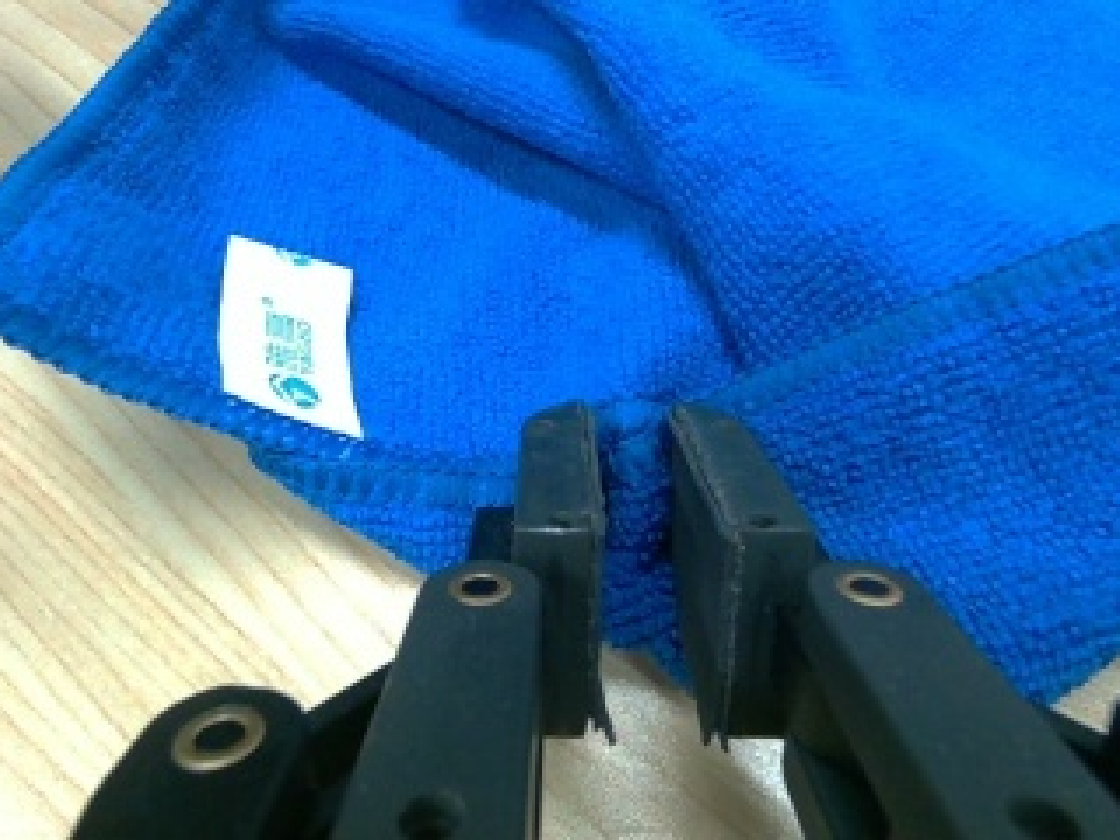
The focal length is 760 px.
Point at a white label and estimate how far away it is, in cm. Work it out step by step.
Position in the image: (288, 292)
Opposite edges: (218, 341), (344, 332)
Span in the image = √((344 − 218)² + (341 − 332)²) = 126 px
Physical span ≈ 1.7 cm
Depth = focal length × physical span ÷ span in the image = 760 × 1.7 ÷ 126 = 10.3 cm
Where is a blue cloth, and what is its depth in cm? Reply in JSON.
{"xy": [901, 225], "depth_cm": 9.4}
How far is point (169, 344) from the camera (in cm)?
9.9
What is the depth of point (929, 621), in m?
0.060
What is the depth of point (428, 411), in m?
0.103
